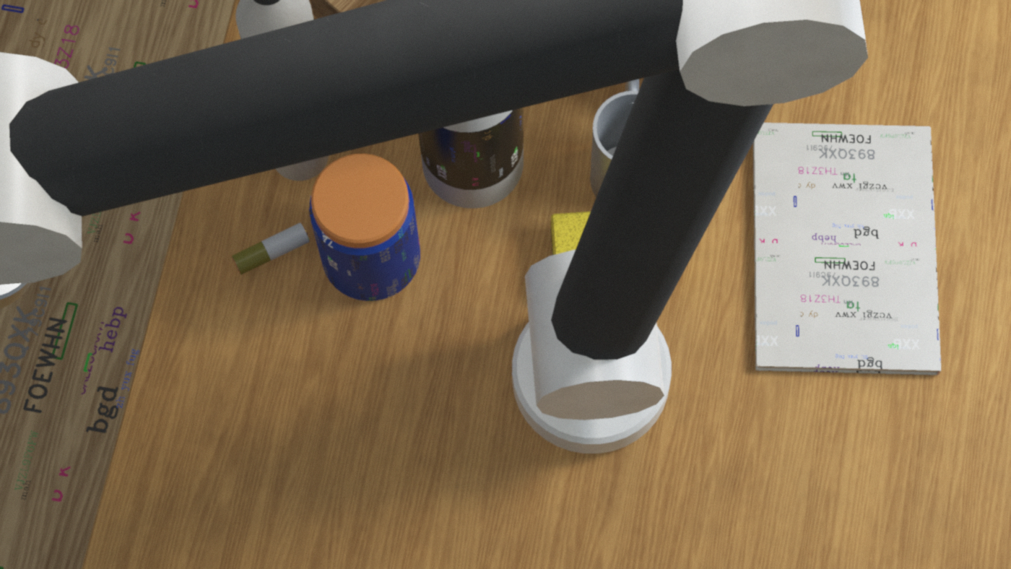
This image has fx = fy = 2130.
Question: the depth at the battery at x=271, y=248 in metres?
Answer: 1.80

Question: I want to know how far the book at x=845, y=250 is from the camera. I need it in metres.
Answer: 1.79

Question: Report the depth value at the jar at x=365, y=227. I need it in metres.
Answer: 1.68

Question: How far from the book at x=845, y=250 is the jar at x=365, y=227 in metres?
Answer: 0.41

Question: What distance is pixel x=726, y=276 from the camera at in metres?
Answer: 1.80

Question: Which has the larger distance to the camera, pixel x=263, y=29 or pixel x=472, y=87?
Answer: pixel x=263, y=29

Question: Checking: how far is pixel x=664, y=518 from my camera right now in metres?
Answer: 1.73

